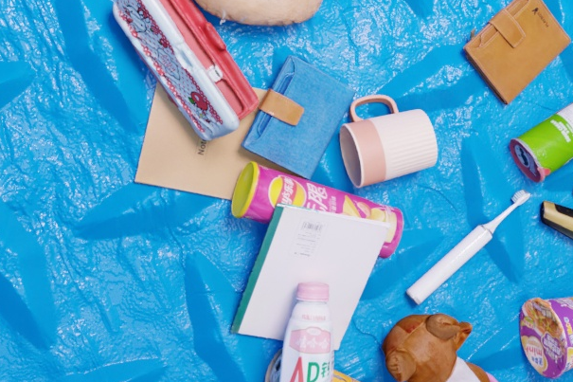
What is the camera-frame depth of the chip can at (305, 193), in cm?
110.1
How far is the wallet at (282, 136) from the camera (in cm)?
109.6
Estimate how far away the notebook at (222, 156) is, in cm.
109.6
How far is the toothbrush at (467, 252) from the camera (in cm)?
120.3
